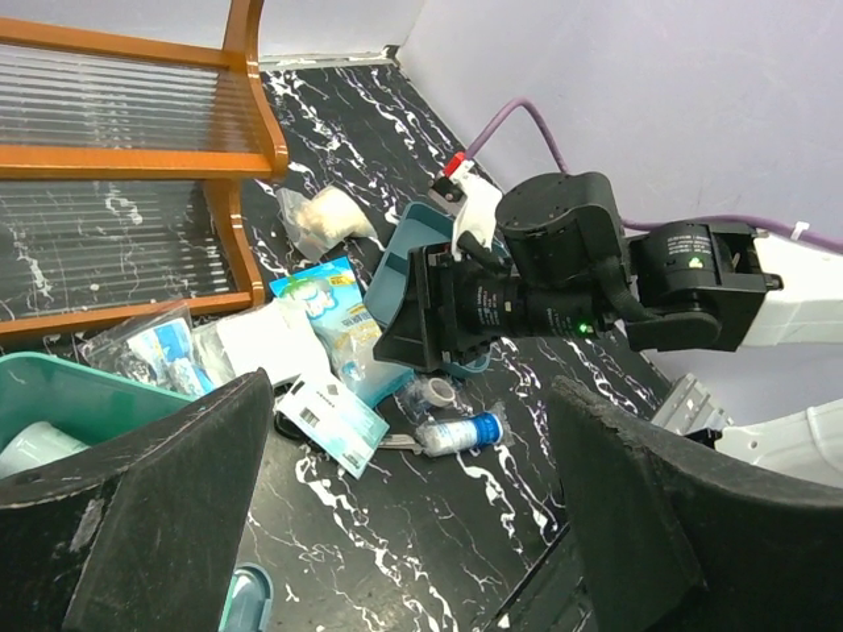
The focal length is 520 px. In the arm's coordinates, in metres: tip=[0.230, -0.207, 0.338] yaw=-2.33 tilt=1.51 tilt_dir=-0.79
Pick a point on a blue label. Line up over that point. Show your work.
Blue label: at (488, 424)
Going straight down, the gripper lands at: (209, 572)
Offset right in the picture: about 0.237 m
Offset up in the picture: about 0.156 m
Picture right, in the arm's axes = (cos(yaw), sin(yaw)) = (cos(-2.33), sin(-2.33)) = (-0.688, -0.725)
Picture up, in the arm's axes = (-sin(yaw), cos(yaw)) = (0.725, -0.688)
Move = offset right * picture right + offset up * picture up = 0.237 * (-0.688, -0.725) + 0.156 * (0.725, -0.688) = (-0.050, -0.279) m
Target = tip + move = (0.230, -0.207) + (-0.050, -0.279) = (0.180, -0.486) m
Length of the move = sqrt((-0.050)^2 + (-0.279)^2) = 0.283 m
Lined up before the move (within 0.02 m)? 0.283 >= 0.02, so no
